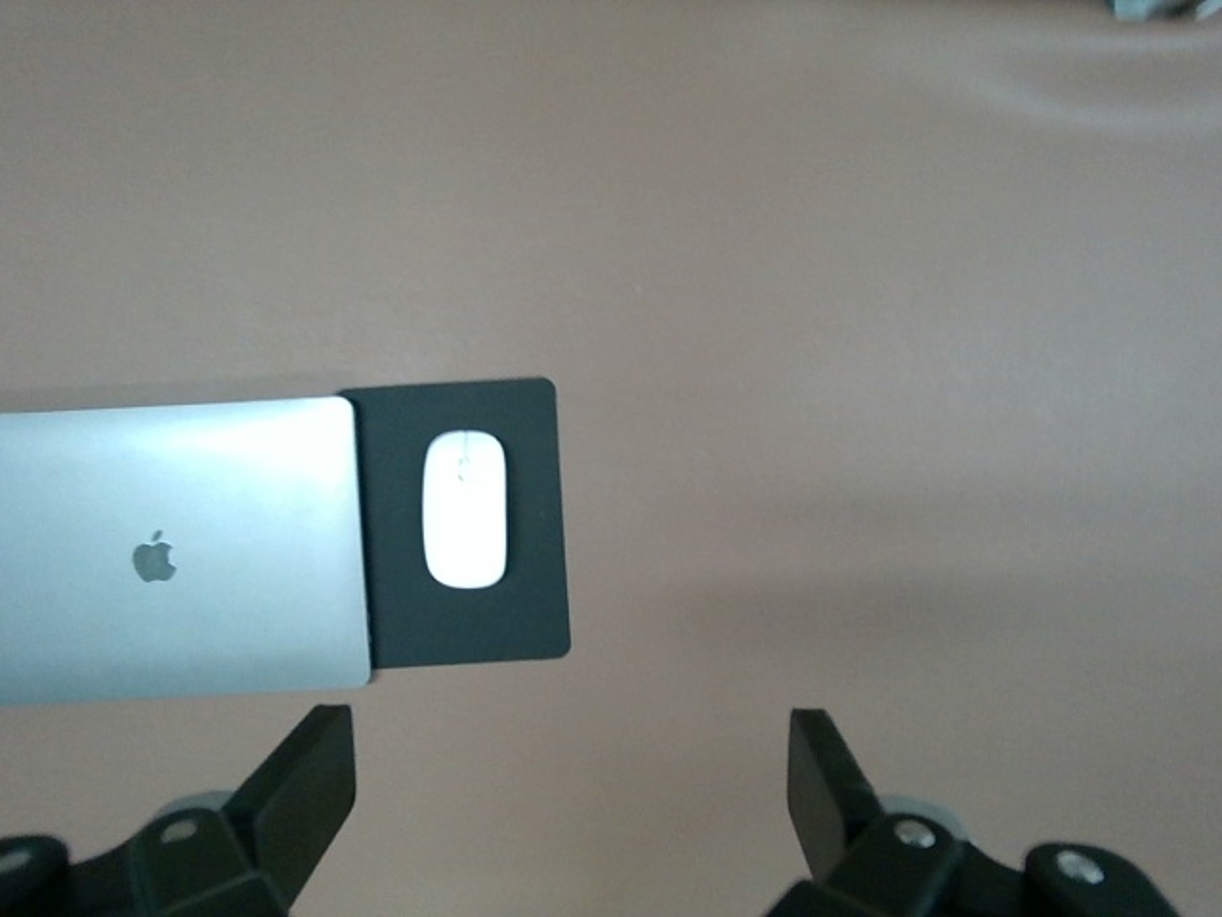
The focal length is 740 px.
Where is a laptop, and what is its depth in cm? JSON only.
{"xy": [180, 543], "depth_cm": 53.3}
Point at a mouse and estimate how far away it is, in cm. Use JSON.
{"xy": [464, 459], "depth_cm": 53.4}
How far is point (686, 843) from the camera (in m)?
0.56
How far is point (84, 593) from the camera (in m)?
0.53
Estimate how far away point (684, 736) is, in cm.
55.4
